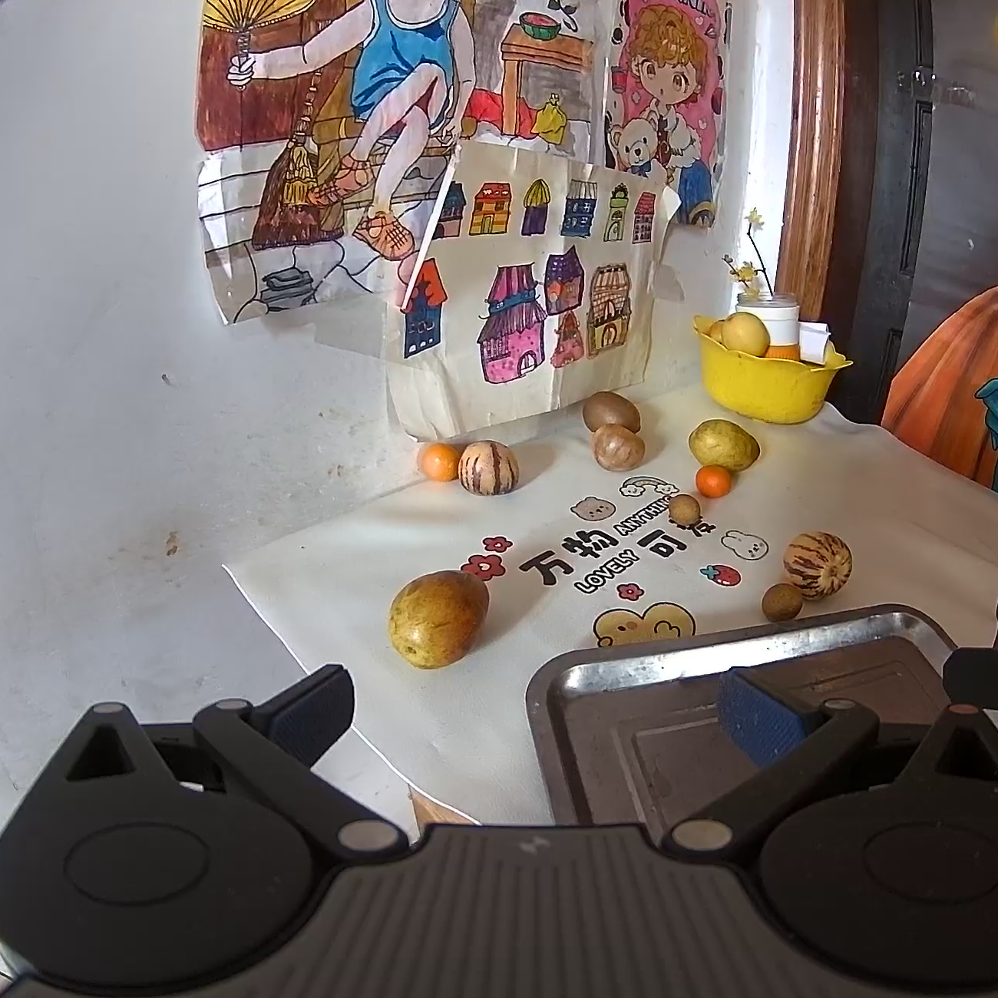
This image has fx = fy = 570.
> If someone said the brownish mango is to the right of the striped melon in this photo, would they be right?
No
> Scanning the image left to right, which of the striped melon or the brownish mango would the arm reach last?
The striped melon
